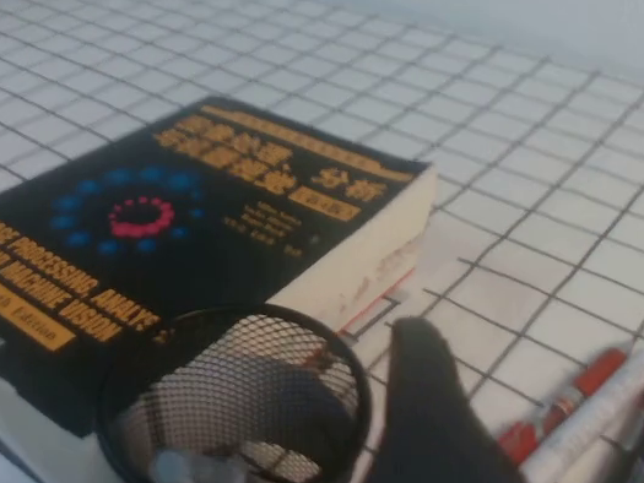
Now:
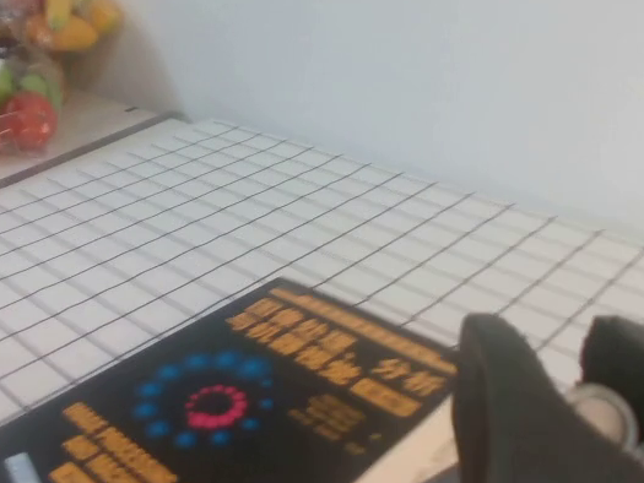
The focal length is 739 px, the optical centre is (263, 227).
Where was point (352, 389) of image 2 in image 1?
[290, 197]
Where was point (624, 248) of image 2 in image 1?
[569, 73]
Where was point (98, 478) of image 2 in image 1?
[11, 284]
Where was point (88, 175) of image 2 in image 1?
[0, 10]
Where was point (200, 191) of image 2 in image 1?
[124, 25]
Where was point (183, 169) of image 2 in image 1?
[105, 4]
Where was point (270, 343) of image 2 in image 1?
[201, 157]
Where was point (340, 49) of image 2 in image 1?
out of view
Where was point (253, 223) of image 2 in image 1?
[182, 55]
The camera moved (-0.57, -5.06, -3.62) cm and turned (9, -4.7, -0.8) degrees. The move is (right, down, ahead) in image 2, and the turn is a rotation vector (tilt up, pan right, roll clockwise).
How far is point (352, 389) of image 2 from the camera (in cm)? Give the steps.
Match in image 1: (290, 197)
Lens distortion: small
With the camera's turn undone = (290, 197) rotated by (-9, 4.7, 0.8) degrees = (351, 315)
Parallax in y = 315 - 389 = -74 px
Pixels from centre = 315 - 227 = 88 px
Depth = (focal length * move down - pixels from centre * move ahead) / parallax = (739 * (-5.06) - 88 * (-3.62)) / (-74) = (-3739.34 - (-318.56)) / (-74) = -3420.78 / (-74) = 46.2 cm
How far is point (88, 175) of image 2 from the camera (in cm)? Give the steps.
Match in image 1: (0, 10)
Lens distortion: small
With the camera's turn undone = (0, 10) rotated by (-9, 4.7, 0.8) degrees = (76, 132)
Parallax in y = 132 - 175 = -43 px
Pixels from centre = 132 - 227 = -95 px
Depth = (focal length * move down - pixels from centre * move ahead) / parallax = (739 * (-5.06) - (-95) * (-3.62)) / (-43) = (-3739.34 - 343.9) / (-43) = -4083.24 / (-43) = 95.0 cm
